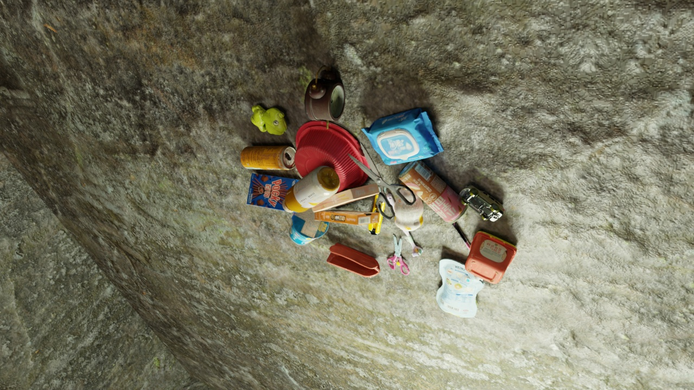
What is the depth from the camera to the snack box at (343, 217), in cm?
119.4
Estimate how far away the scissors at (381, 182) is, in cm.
104.5
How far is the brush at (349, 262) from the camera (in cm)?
133.6
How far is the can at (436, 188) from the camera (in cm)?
101.2
